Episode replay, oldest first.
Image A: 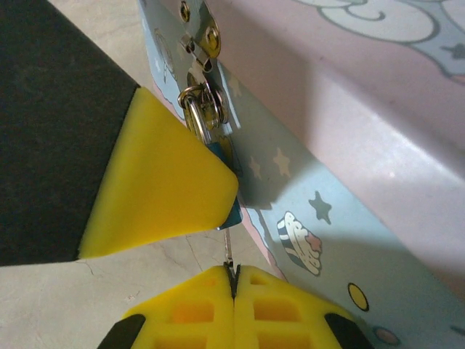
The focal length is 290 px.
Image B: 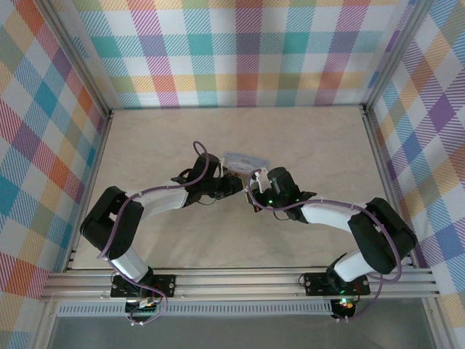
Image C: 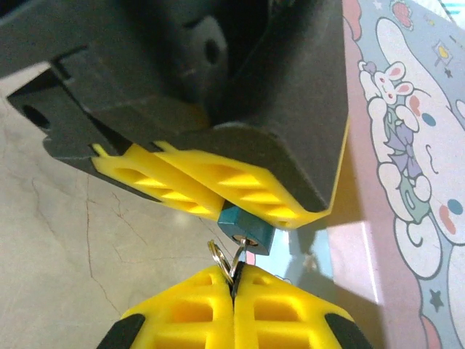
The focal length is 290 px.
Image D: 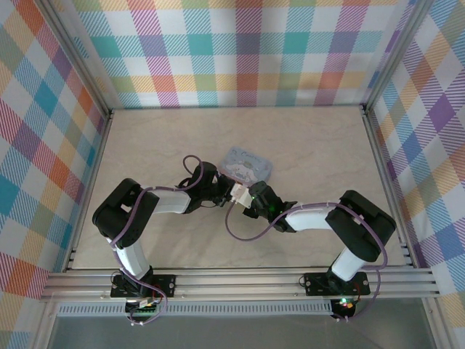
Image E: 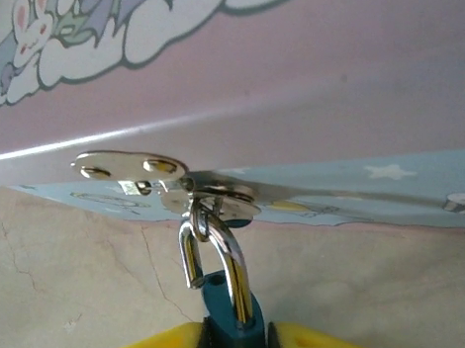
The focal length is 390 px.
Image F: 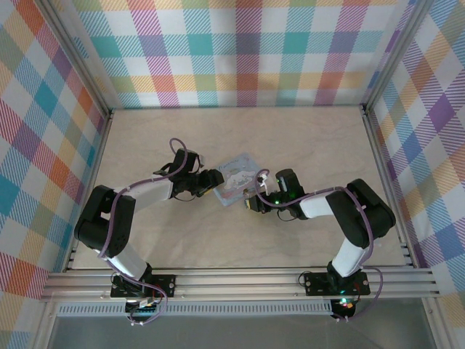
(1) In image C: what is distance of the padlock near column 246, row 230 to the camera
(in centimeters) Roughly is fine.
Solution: Around 8 centimetres
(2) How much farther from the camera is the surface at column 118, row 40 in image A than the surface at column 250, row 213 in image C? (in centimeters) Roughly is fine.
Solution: 21 centimetres
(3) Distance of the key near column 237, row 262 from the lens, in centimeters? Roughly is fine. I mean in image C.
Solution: Around 9 centimetres
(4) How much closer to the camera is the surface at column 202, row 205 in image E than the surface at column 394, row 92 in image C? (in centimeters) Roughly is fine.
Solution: 2 centimetres
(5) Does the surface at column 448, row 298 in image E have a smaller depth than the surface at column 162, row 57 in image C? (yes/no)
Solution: No
